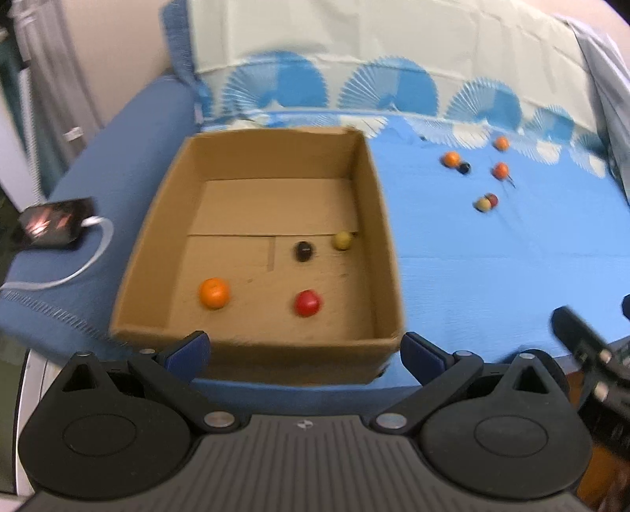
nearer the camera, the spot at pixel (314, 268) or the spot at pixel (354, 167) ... spot at pixel (314, 268)
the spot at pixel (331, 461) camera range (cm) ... 4.7
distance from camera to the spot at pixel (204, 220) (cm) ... 44.2
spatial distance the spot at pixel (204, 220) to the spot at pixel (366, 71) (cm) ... 51.9
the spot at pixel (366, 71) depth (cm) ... 58.6
